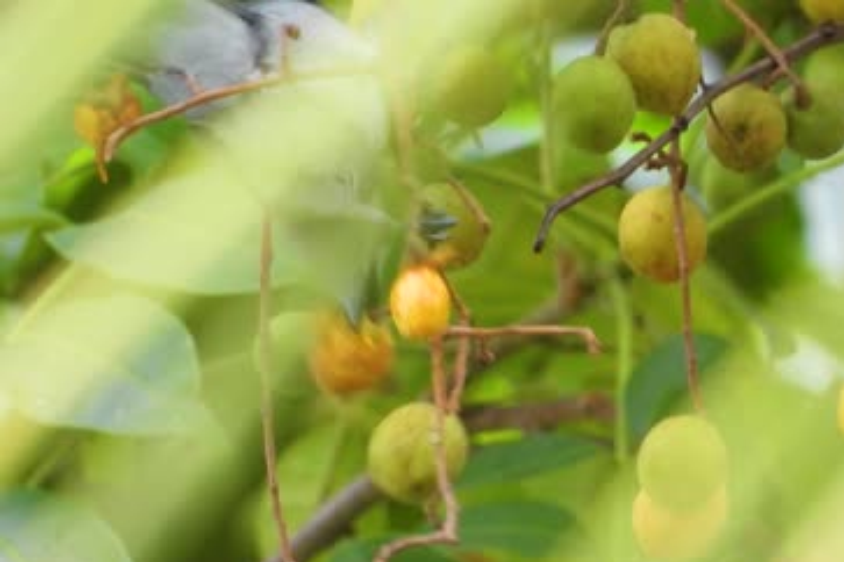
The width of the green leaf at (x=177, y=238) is twenty-four millimetres.
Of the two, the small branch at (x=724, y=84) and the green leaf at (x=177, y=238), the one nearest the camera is the small branch.
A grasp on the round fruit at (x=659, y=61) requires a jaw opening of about nineteen millimetres.
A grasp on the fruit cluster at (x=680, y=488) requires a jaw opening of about seventeen millimetres.
